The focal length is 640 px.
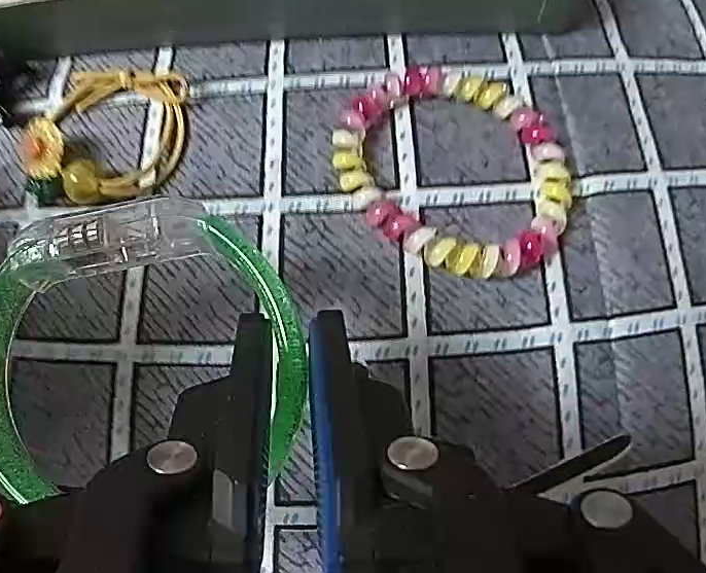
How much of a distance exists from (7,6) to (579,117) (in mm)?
191

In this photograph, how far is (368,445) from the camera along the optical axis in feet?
0.280

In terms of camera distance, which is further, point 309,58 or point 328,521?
point 309,58

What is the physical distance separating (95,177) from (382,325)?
9.4 cm

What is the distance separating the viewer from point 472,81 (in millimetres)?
186

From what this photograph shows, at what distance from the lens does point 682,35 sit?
7.76 inches

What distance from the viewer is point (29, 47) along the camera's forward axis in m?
0.193

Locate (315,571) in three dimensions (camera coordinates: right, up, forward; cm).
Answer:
(-0.8, -7.3, 15.0)

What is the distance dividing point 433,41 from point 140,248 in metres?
0.120

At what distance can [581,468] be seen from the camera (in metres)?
0.155

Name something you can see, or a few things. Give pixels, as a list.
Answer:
- pink-yellow bead bracelet (456,173)

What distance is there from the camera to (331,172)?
0.185m

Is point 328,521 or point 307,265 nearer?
point 328,521

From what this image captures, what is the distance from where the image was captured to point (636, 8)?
0.201 m

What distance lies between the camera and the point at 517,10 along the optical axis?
0.610 feet

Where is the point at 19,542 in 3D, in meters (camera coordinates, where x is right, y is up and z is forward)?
(-0.039, -0.033, 0.065)

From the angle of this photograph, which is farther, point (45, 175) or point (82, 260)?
point (45, 175)

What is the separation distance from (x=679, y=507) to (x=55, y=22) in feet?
0.797
